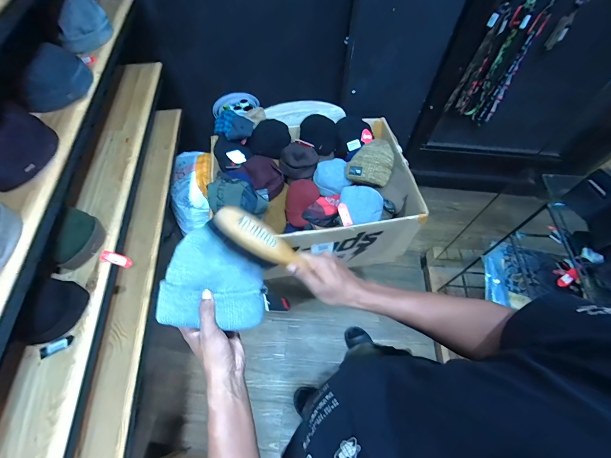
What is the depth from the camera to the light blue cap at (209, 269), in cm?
45.0
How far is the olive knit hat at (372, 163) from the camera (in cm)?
94.4
